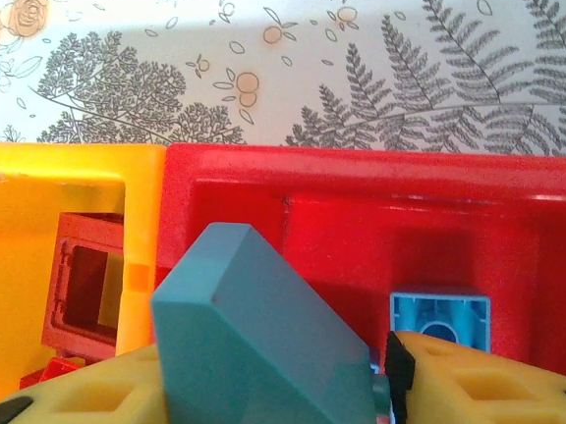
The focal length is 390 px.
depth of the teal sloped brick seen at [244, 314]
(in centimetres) about 6.7 cm
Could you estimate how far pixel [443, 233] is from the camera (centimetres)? about 14.7 cm
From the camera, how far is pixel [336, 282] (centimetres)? about 15.9 cm
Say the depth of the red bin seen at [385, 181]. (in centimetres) about 8.3 cm
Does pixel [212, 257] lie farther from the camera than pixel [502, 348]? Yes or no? no
